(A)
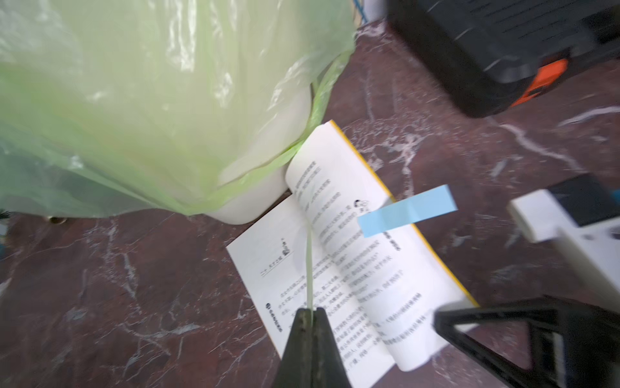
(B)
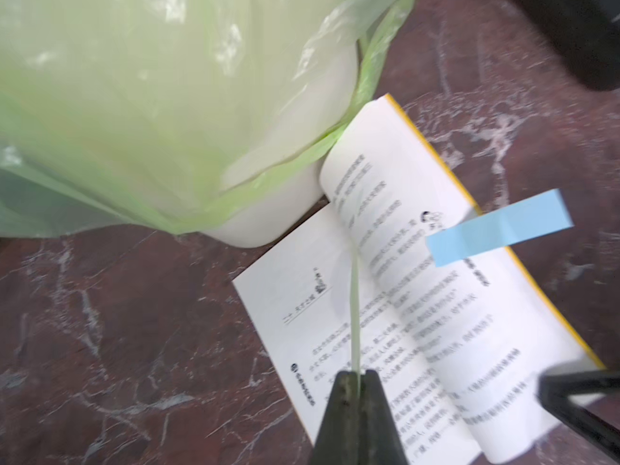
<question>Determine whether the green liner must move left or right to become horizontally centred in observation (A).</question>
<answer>right</answer>
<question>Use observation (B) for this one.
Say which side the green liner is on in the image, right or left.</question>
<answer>left</answer>
